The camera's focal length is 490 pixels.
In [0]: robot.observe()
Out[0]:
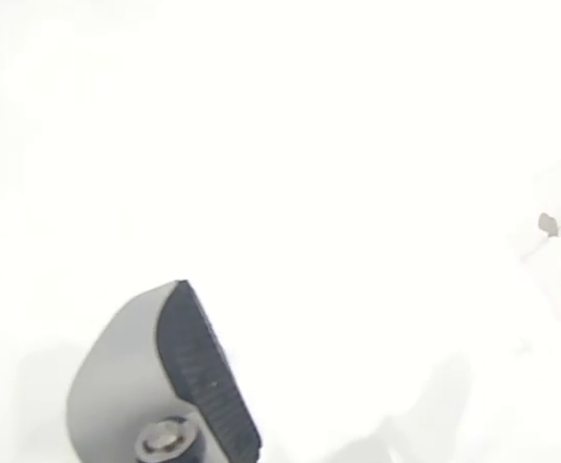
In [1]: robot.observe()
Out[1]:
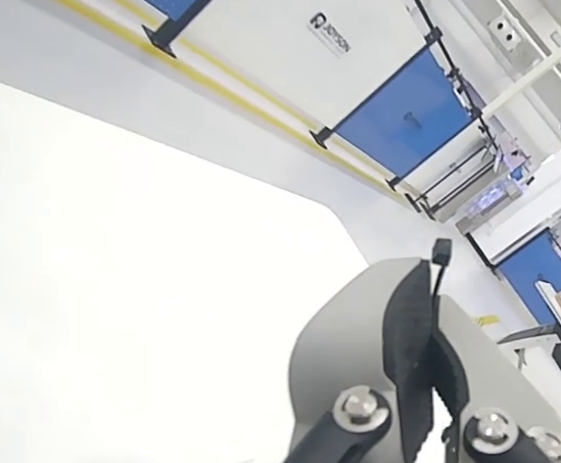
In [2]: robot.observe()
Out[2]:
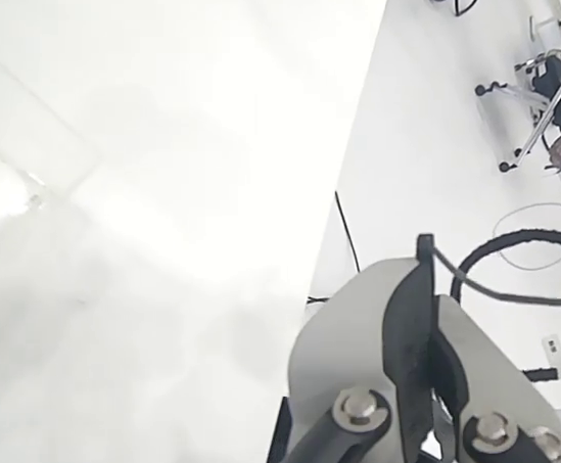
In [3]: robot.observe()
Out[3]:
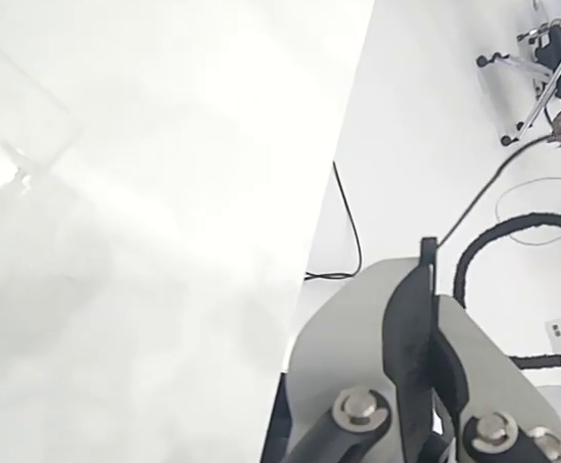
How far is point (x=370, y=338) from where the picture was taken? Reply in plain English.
Around 3.9 inches.
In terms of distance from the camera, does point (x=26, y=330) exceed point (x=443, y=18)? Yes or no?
No.
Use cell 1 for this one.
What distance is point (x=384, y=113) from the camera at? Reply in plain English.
Close to 155.3 inches.
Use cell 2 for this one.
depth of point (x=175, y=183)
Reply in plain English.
Approximately 12.4 inches.
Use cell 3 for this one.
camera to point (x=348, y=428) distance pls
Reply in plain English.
It's about 3.2 inches away.
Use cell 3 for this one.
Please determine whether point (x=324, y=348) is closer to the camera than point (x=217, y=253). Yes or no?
Yes.
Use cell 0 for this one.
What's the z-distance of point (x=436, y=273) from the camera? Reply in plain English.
8.6 inches.
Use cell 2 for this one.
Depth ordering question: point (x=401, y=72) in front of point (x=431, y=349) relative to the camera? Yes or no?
No.
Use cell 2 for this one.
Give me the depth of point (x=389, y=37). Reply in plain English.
That's 88.9 inches.
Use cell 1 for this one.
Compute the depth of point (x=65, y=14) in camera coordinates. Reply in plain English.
I'd say 93.2 inches.
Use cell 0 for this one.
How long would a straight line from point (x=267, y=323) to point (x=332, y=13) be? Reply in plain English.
Around 6.7 inches.
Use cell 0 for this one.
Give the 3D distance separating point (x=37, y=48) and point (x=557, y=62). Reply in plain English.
Estimated: 10.4 inches.
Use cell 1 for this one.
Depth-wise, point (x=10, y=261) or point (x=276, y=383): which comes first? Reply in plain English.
The closer one is point (x=10, y=261).
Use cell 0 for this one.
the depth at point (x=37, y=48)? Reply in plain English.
About 10.1 inches.
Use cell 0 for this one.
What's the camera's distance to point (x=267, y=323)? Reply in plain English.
8.2 inches or so.
